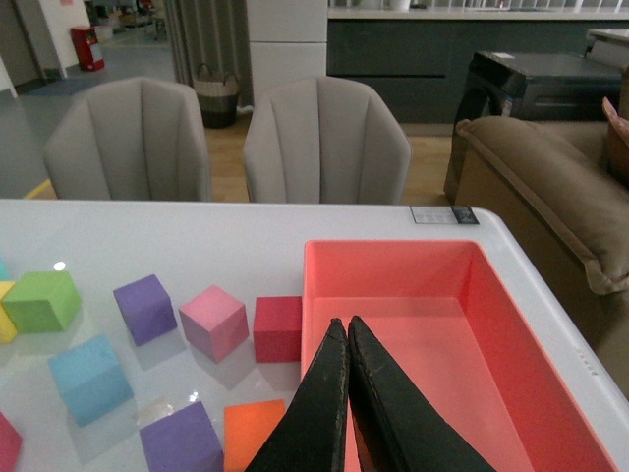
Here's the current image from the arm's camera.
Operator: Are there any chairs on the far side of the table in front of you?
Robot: Yes, two grey chairs stand on the far side of the table.
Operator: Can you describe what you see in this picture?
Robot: A white table holds several colourful cubes beside an empty red bin, with a dark pointed gripper in the foreground and two grey chairs, a brown padded seat and a kitchen-like area behind.
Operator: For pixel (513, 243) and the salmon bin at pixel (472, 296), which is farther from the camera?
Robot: pixel (513, 243)
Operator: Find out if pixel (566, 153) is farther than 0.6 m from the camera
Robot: Yes
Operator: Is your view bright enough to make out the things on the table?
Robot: Yes, the scene is evenly lit and the things on the table are easy to make out.
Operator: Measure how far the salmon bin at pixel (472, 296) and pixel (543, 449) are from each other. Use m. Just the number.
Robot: 0.218
